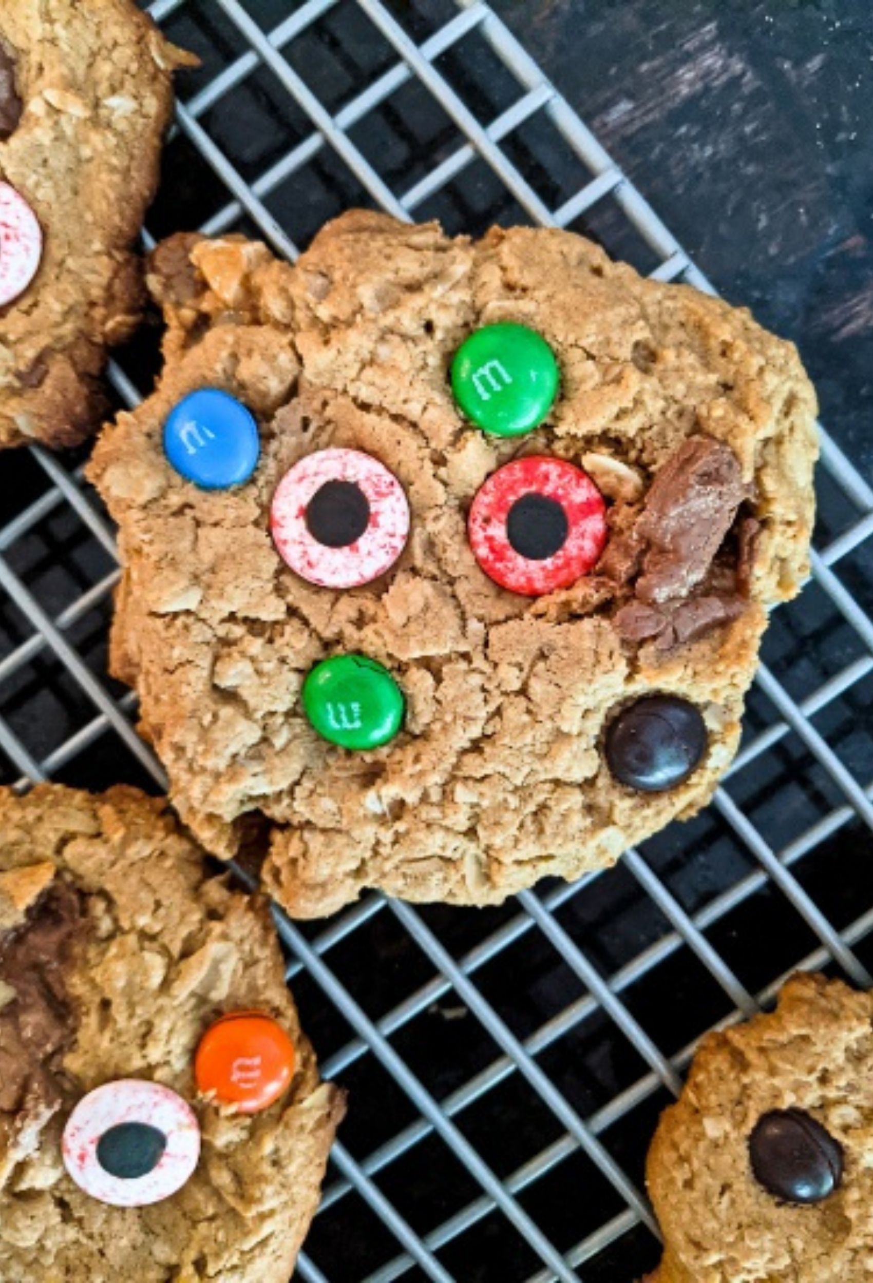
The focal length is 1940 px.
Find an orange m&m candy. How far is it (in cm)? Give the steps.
Location: (244, 1061)
Endpoints: (204, 1094), (284, 1030)
Size in pixels = sqrt((284 - 204)**2 + (1094 - 1030)**2) = 102 px
Actual size ~ 1.3 cm
Distance = focal length * actual size / size in pixels = 1940 * 1.3 / 102 = 24.7 cm
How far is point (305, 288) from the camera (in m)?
0.244
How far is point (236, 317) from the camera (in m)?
0.249
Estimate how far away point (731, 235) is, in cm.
29.0
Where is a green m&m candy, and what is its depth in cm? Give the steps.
Location: (505, 378)
Endpoints: (494, 325), (516, 435)
Size in pixels = sqrt((516 - 494)**2 + (435 - 325)**2) = 112 px
Actual size ~ 1.4 cm
Distance = focal length * actual size / size in pixels = 1940 * 1.4 / 112 = 24.2 cm
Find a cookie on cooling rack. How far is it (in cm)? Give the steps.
Location: (450, 550)
Endpoints: (141, 699), (804, 381)
Size in pixels = sqrt((804 - 141)**2 + (699 - 381)**2) = 735 px
Actual size ~ 9.2 cm
Distance = focal length * actual size / size in pixels = 1940 * 9.2 / 735 = 24.3 cm
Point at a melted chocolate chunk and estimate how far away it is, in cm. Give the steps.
Location: (686, 549)
Endpoints: (658, 649), (717, 442)
Size in pixels = sqrt((717 - 658)**2 + (649 - 442)**2) = 215 px
Actual size ~ 2.6 cm
Distance = focal length * actual size / size in pixels = 1940 * 2.6 / 215 = 23.5 cm
